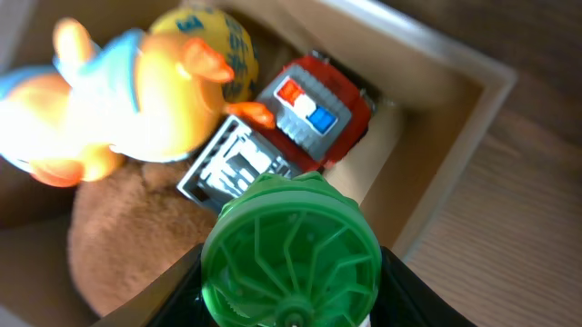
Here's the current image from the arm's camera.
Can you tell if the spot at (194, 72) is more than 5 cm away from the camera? yep
